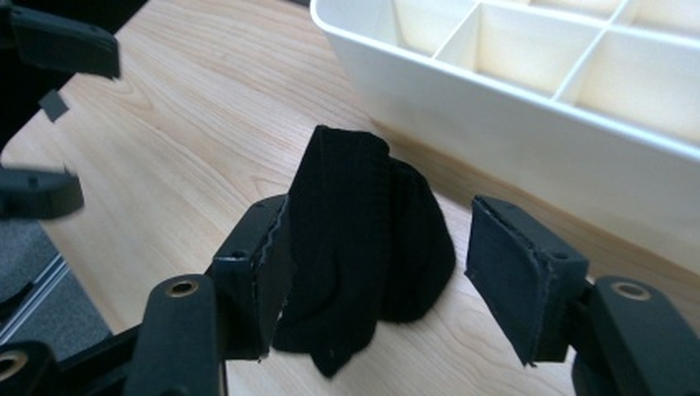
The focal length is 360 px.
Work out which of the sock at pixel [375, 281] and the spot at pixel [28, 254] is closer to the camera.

sock at pixel [375, 281]

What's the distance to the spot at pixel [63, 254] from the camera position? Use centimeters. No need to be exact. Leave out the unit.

26

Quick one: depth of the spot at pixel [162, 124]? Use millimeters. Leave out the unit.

289

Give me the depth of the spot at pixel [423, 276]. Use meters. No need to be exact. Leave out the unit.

0.17

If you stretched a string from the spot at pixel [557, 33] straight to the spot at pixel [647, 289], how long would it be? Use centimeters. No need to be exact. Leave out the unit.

14

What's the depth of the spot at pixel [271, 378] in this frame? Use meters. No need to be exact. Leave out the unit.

0.18

